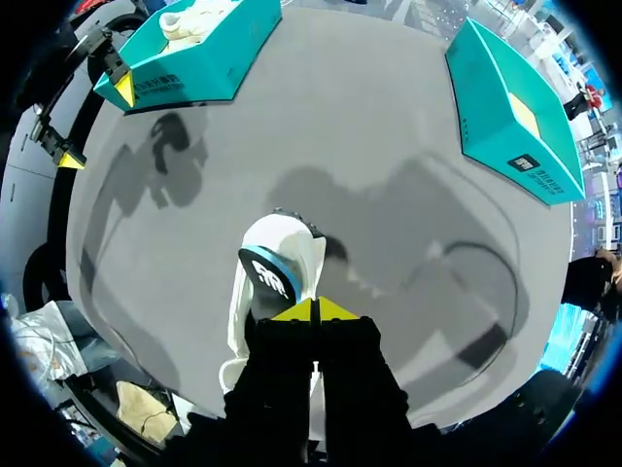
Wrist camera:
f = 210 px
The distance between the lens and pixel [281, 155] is 11 inches.
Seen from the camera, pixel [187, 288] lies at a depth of 11 inches.
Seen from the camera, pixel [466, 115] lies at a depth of 10 inches.
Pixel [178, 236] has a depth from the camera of 11 inches.
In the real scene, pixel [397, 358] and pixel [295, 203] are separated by 11 inches, point to point.
